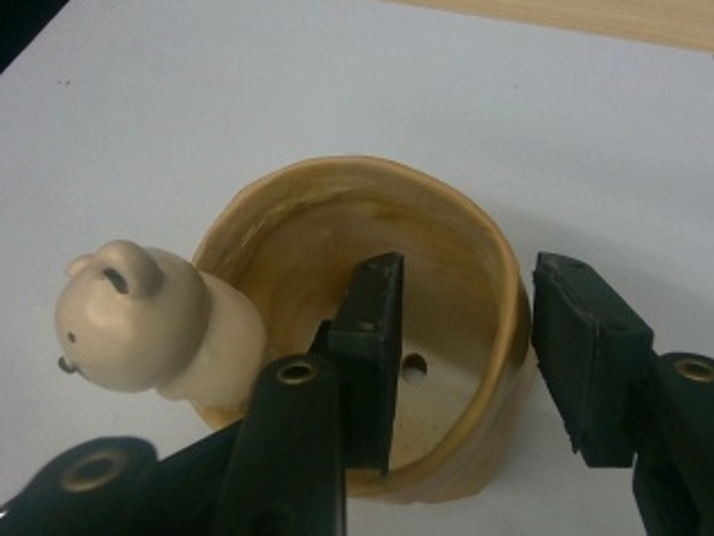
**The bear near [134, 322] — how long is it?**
Around 1.4 inches

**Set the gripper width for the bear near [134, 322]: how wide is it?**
Around 0.9 inches

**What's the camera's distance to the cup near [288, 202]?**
Around 3.7 inches

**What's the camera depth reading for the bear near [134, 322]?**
Around 3.1 inches

